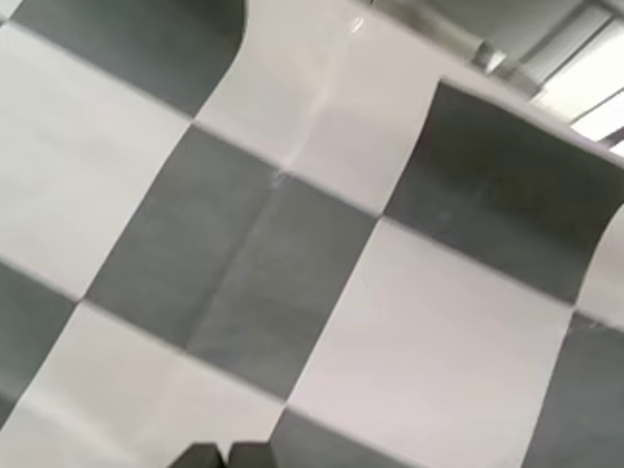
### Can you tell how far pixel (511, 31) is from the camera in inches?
106.1

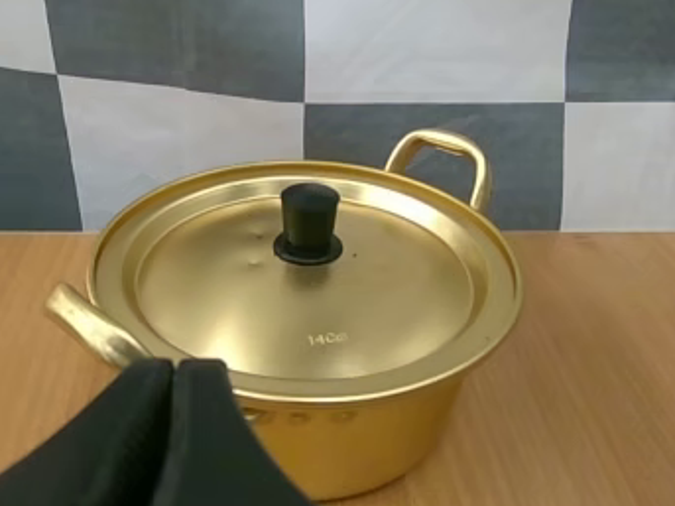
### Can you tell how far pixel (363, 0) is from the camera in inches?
16.9

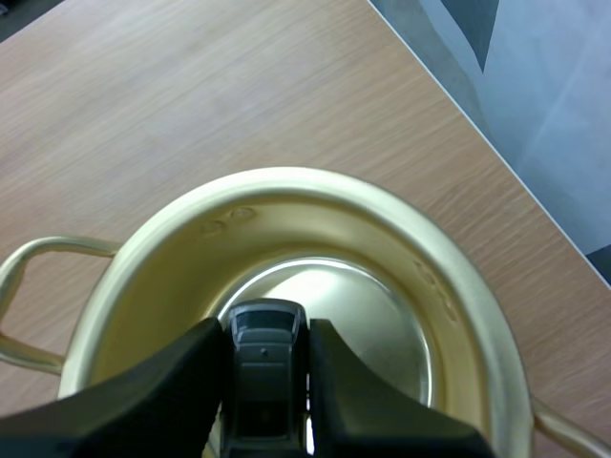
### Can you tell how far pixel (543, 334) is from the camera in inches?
6.6

